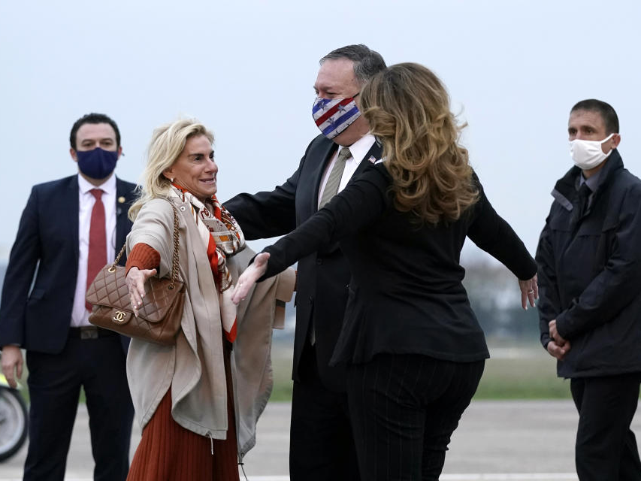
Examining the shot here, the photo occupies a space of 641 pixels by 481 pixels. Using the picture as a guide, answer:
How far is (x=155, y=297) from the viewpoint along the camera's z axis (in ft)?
24.1

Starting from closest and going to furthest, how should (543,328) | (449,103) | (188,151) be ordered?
(449,103) < (188,151) < (543,328)

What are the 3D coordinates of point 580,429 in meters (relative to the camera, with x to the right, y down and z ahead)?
(1.17, 0.85, 9.02)

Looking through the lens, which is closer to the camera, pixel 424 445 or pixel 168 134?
pixel 424 445

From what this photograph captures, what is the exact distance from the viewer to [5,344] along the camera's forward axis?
32.6 feet

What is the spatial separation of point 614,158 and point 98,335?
266cm

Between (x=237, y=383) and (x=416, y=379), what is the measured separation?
1.72m

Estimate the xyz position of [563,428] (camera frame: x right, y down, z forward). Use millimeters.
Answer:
(2217, 1714, 18192)

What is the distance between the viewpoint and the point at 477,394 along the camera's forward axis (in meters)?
26.3

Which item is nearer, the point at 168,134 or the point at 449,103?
the point at 449,103

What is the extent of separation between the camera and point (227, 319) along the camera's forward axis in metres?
7.67

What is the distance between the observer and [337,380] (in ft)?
23.9

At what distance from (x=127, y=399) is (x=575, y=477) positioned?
399 cm

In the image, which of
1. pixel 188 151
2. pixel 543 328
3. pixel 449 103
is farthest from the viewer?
pixel 543 328

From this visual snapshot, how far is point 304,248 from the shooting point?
602 cm

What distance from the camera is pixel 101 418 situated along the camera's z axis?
9.87 meters

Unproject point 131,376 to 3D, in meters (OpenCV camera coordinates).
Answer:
(-0.73, 0.53, 7.73)

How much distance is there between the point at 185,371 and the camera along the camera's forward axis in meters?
7.53

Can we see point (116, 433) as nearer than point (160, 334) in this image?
No

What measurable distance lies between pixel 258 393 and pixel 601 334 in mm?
1793

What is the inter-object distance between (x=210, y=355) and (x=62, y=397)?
2465 mm

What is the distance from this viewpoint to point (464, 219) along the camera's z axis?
262 inches

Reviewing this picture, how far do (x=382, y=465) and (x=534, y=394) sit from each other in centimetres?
1932
